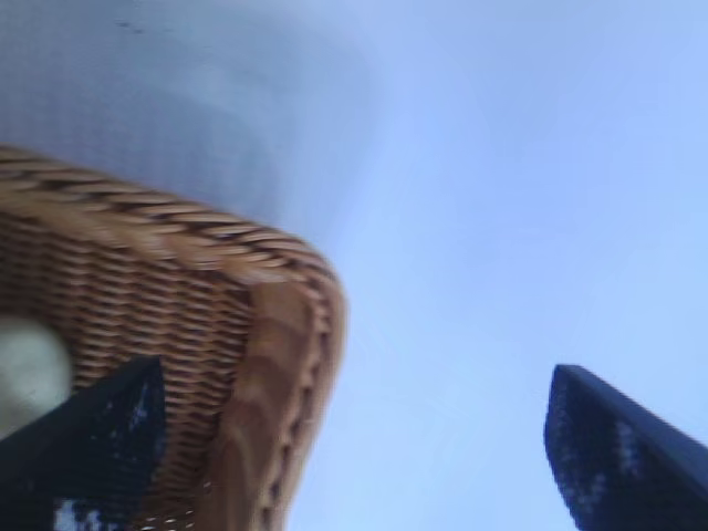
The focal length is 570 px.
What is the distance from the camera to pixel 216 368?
0.30 meters

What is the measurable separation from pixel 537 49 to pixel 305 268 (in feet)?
0.56

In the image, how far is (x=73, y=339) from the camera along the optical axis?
0.29 metres

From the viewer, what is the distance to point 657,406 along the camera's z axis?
0.32 metres

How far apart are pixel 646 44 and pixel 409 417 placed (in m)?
0.24

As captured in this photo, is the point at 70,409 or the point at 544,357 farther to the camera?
the point at 544,357

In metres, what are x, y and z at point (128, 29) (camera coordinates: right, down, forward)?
(-0.114, -0.111, 0.285)

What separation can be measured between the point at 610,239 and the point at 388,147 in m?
0.13

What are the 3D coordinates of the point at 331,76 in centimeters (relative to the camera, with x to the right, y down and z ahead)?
(-1.4, -9.0, 29.2)

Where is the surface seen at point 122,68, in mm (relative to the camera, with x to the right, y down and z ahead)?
(-118, -93, 287)

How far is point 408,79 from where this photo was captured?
294 mm

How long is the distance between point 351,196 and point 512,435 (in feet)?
0.52

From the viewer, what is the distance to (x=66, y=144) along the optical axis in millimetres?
285

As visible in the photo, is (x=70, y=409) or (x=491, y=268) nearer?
(x=70, y=409)

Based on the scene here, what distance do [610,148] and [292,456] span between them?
8.99 inches

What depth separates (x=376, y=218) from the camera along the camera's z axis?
0.30 metres

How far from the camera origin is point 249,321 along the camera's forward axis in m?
0.30

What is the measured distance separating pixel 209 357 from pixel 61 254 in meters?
0.09

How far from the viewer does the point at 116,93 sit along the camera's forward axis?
28.7 centimetres

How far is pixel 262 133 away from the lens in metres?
0.29
